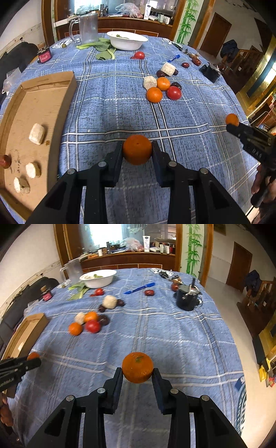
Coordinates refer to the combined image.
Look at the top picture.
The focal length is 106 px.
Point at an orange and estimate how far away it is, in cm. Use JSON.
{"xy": [137, 149], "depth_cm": 10.0}
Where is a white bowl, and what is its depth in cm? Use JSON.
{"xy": [127, 40], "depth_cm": 27.4}
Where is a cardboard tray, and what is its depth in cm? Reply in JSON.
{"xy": [57, 96], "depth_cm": 18.2}
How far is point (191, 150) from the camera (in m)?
0.164
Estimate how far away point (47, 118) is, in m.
0.152
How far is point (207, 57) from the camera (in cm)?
276.9
